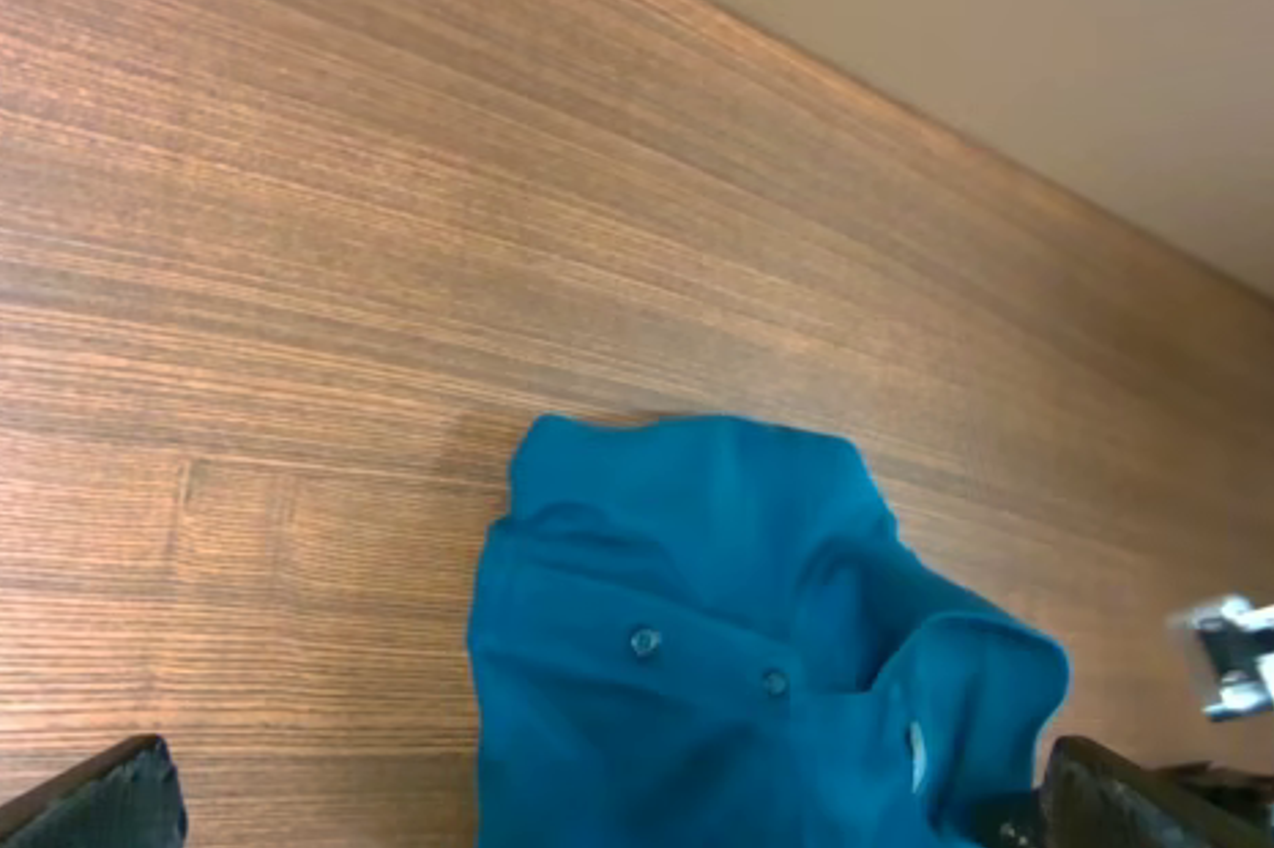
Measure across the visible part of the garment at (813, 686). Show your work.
True size ≈ 25.7 cm
Opposite edges: (477, 686), (1064, 686)
Apparent size = 1064 − 477 = 587 px
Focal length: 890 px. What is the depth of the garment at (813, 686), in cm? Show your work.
Depth = focal length × true size / apparent size = 890 × 25.7 / 587 = 39.0 cm
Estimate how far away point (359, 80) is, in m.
0.366
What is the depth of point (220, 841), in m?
0.308
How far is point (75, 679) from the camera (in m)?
0.292
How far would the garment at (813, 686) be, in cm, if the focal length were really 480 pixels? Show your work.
Depth = focal length × true size / apparent size = 480 × 25.7 / 587 = 21.0 cm
